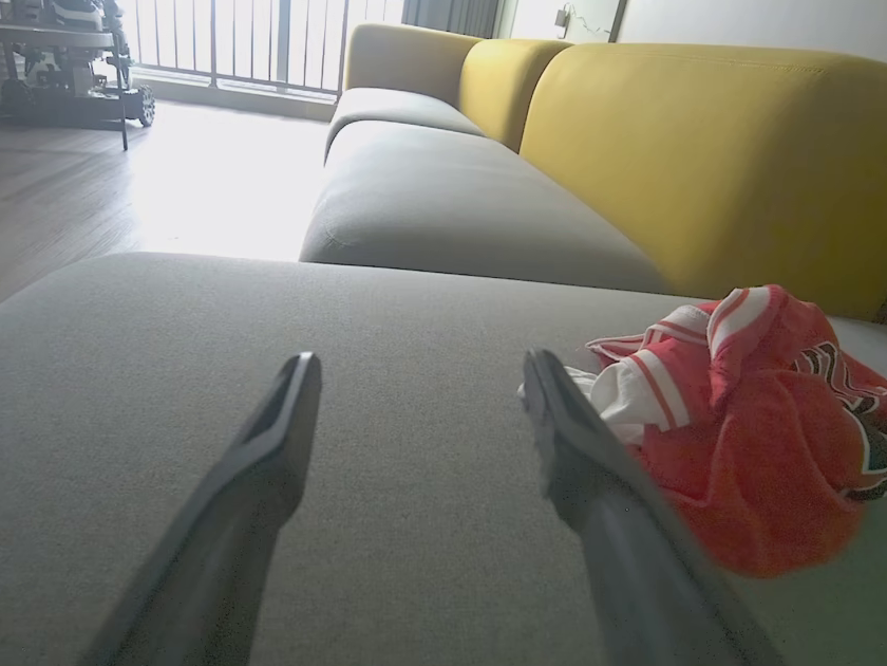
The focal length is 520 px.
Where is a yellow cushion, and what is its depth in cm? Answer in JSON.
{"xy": [759, 159], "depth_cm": 69.2}
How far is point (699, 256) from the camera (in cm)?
76.9
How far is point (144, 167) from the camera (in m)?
1.885
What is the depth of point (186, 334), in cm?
38.2
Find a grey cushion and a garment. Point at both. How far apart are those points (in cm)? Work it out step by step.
Grey cushion: pixel (435, 203), depth ≈ 86.1 cm
Garment: pixel (773, 433), depth ≈ 25.0 cm
Offset in the image plane ≈ 25.1 cm
Depth offset = 86.1 - 25.0 = 61.1 cm
Straight-line distance = √(offset in the image plane² + depth offset²) = √(25.1² + 61.1²) = 66.1 cm
